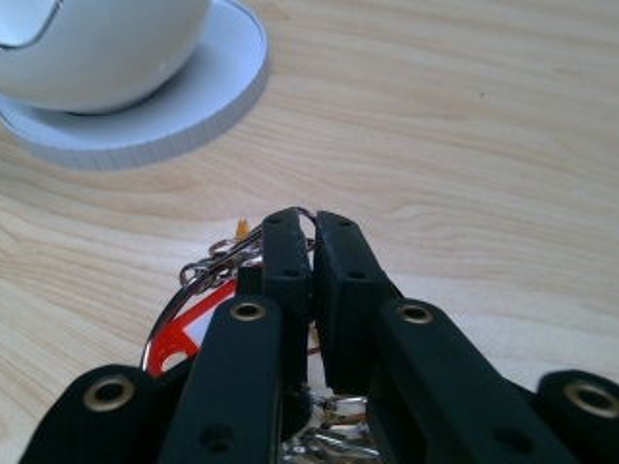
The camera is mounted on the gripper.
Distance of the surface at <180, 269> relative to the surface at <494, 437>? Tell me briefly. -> ~6.0 inches
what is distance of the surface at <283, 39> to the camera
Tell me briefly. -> 11.1 inches or so.
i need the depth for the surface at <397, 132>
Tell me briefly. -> Roughly 9.0 inches from the viewpoint.
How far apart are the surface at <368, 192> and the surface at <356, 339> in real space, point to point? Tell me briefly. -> ~5.2 inches
